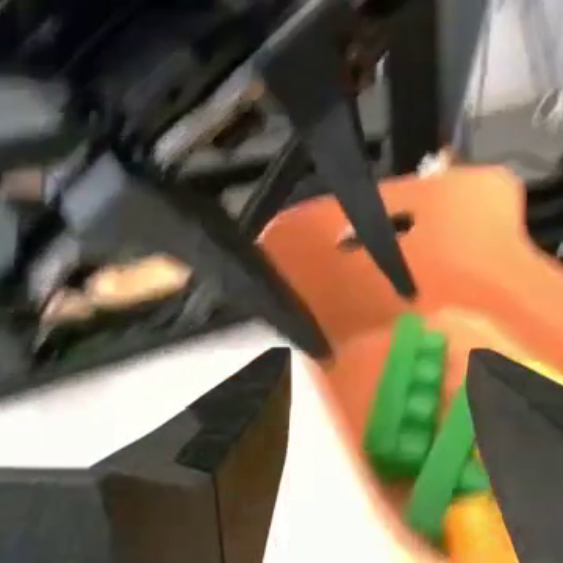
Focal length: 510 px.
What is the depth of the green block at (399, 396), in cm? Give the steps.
Physical span: about 3.8 cm
Edges: (378, 391), (438, 406)
Apparent span = sqrt((438 - 378)^2 + (406 - 391)^2) = 62 px
Depth = focal length * physical span / apparent span = 510 * 3.8 / 62 = 31.3 cm
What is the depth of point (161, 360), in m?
0.427
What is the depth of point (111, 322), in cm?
44.1
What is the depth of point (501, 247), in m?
0.366
